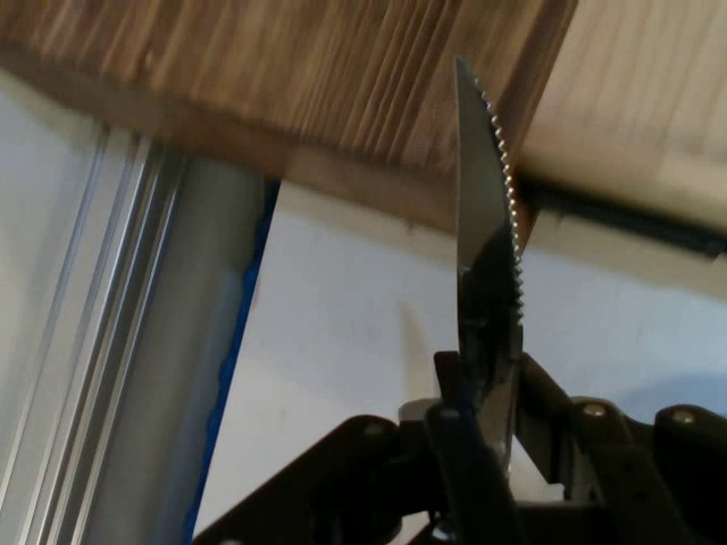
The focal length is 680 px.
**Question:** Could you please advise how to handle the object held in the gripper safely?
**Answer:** Keep clear of its serrated edge and pointed tip

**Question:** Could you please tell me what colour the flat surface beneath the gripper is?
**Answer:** White or pale grey

**Question:** is the camera less than 90 cm away from the surface at column 7, row 100
Yes or no?
**Answer:** Yes

**Question:** Please report the distance between the lens and the knife @ column 485, row 261. [cm] Reply in plain English.
**Answer:** Measured from the camera, the knife @ column 485, row 261 is 16.1 cm away.

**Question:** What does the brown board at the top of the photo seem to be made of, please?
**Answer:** Wood

**Question:** Need the camera-distance difference: the surface at column 144, row 305 minus the surface at column 441, row 266. [cm] Reply in plain English.
**Answer:** Compared with the surface at column 441, row 266, the surface at column 144, row 305 is farther from the lens by 6.9 cm.

